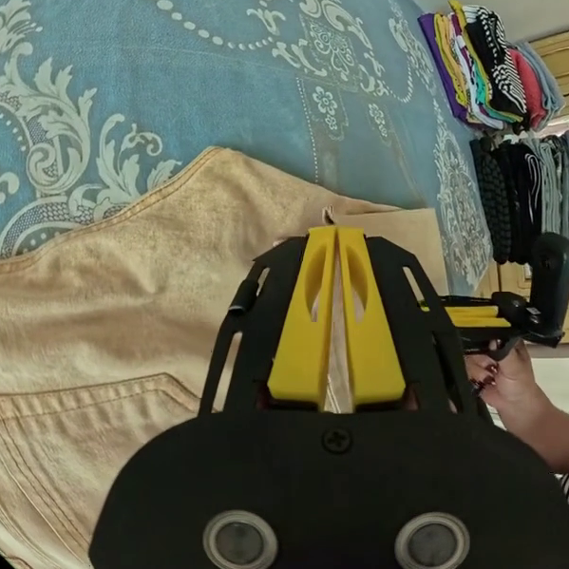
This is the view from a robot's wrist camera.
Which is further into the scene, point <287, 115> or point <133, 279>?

point <287, 115>

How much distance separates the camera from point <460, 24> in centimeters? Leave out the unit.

52.1

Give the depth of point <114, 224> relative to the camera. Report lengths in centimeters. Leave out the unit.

17.3

